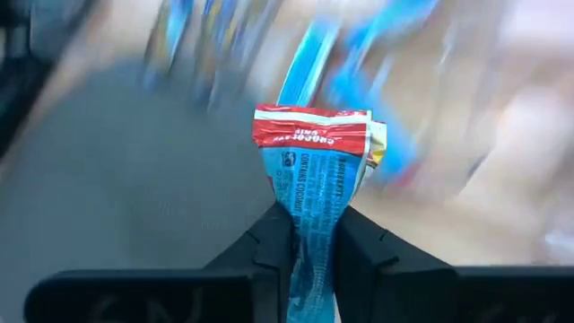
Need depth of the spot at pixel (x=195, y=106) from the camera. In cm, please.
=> Approximately 31.5 centimetres
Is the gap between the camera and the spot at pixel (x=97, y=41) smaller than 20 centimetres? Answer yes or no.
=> No
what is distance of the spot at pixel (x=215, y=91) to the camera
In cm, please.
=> Approximately 31.5 centimetres
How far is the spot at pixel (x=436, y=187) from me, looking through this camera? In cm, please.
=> Approximately 24.7 centimetres
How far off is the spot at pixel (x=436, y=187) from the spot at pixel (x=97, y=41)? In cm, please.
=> Approximately 43.1 centimetres
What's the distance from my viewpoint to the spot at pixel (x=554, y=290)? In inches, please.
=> Approximately 1.4 inches
